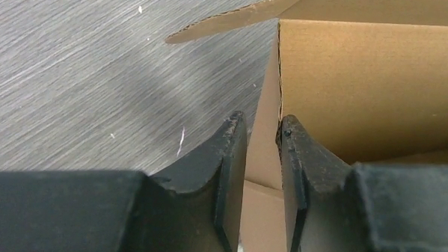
remaining fingertip advance to the box near (419, 77) - 4.8 centimetres
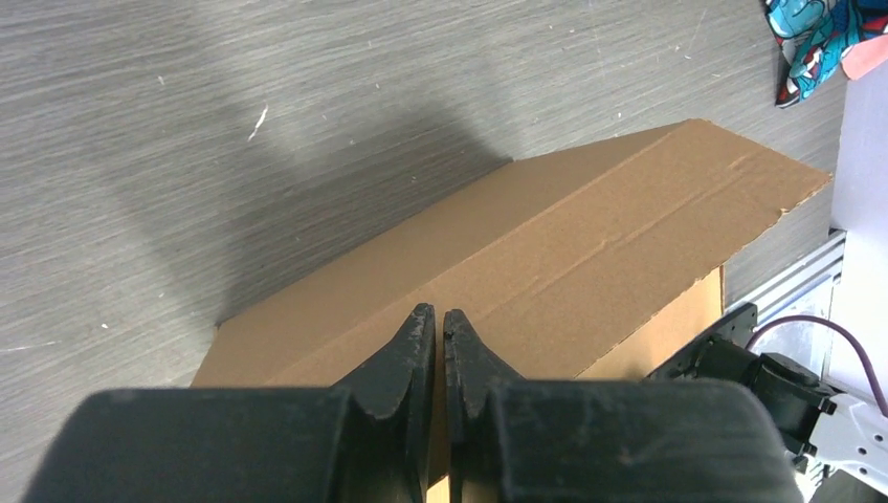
remaining fingertip advance to the box near (578, 246) - 2.9 centimetres
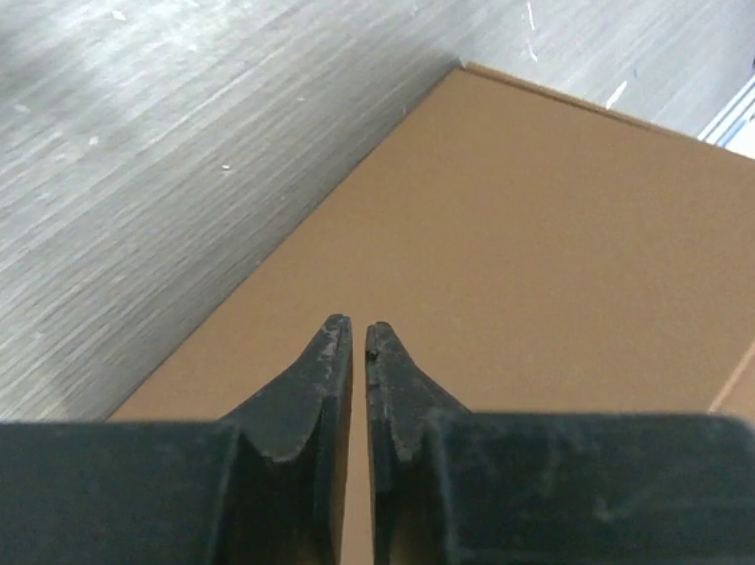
remaining fingertip advance to the box near (603, 269) - 5.2 centimetres
